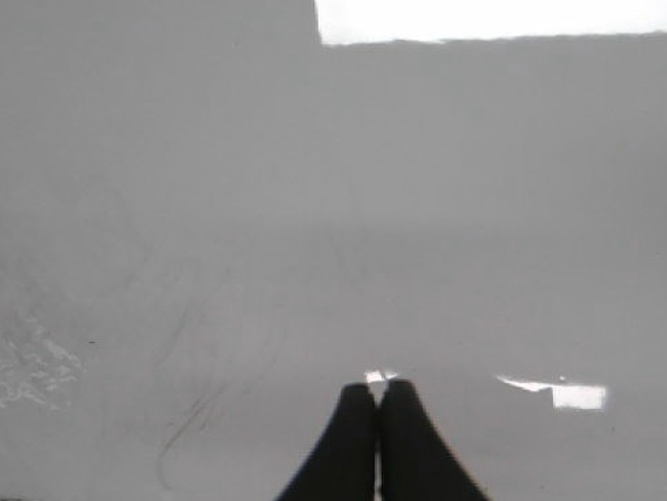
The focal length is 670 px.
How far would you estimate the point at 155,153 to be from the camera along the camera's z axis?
301 mm

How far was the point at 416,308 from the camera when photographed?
10.74 inches

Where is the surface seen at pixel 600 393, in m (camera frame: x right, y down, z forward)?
(0.104, 0.055, 0.256)

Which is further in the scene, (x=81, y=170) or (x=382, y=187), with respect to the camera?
(x=81, y=170)

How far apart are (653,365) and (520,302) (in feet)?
0.181

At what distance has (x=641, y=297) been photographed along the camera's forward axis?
256mm

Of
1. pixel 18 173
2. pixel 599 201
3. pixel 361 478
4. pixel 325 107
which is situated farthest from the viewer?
pixel 18 173

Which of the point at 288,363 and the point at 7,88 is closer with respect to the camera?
the point at 288,363

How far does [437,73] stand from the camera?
281 millimetres

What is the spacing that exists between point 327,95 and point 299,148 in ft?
0.085

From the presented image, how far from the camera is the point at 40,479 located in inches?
11.60

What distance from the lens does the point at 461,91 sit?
27.9cm

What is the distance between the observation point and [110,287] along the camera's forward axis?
0.298 metres

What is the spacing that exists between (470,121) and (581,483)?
0.492 ft

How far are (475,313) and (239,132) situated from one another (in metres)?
0.127

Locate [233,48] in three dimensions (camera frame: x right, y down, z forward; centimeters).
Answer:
(-4.3, -8.8, 29.9)

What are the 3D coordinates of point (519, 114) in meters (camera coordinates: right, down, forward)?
(0.077, -0.056, 0.273)

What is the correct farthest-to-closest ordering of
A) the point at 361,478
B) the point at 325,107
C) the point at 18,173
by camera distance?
the point at 18,173 > the point at 325,107 > the point at 361,478

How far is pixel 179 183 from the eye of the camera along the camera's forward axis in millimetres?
297

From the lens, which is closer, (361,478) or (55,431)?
(361,478)

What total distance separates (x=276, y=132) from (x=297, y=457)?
5.37 inches

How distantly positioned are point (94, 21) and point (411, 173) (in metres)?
0.160

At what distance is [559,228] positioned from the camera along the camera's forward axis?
265 millimetres
